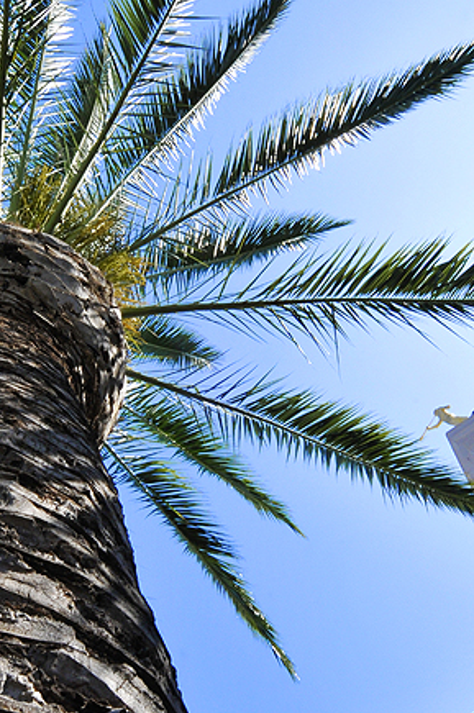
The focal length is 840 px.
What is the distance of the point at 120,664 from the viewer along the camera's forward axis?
1.38 metres

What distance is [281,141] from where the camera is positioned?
23.1 feet

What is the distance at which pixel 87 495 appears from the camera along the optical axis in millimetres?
2045

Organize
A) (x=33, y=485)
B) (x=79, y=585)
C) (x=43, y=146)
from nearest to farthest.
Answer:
1. (x=79, y=585)
2. (x=33, y=485)
3. (x=43, y=146)

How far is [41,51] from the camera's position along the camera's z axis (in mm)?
6291

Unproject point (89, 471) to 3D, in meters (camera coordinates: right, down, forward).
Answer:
(-0.40, 0.31, 2.23)

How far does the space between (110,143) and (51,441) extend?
17.2ft

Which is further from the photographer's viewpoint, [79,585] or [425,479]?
[425,479]

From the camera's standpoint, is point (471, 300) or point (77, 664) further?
point (471, 300)

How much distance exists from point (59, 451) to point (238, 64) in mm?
5603

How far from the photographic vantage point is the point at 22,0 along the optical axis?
5.60m

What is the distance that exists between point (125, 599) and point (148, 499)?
599cm

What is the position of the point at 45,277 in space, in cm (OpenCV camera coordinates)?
(-88, -36, 382)

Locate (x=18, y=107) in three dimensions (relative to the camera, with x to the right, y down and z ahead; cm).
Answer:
(-172, -195, 657)

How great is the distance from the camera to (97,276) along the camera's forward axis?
14.5 ft

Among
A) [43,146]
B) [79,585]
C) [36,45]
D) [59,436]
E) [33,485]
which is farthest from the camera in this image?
[43,146]

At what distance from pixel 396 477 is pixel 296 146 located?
2.85 meters

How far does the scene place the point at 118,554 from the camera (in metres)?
1.93

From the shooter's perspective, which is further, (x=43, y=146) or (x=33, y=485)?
(x=43, y=146)

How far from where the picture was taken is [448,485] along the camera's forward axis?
21.7 feet

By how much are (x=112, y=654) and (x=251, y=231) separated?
241 inches

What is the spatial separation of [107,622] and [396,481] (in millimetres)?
5530

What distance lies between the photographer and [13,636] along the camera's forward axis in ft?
4.13
